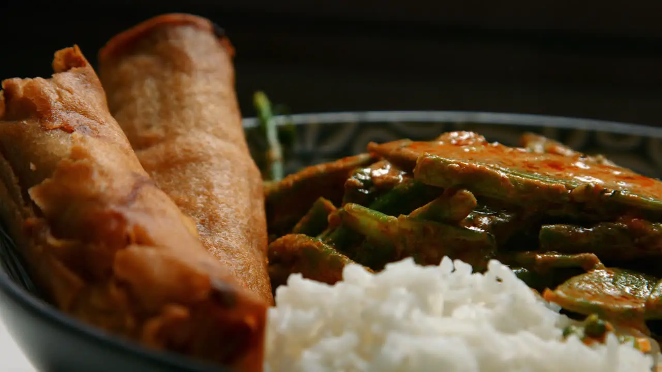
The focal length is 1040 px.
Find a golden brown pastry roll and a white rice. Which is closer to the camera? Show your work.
Golden brown pastry roll: at (193, 134), depth ≈ 25.7 cm
White rice: at (430, 324), depth ≈ 19.1 cm
Comparison: 19.1 < 25.7
Closer to the camera: white rice
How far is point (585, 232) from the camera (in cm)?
22.3
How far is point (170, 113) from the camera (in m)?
0.262
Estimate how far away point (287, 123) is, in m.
0.343
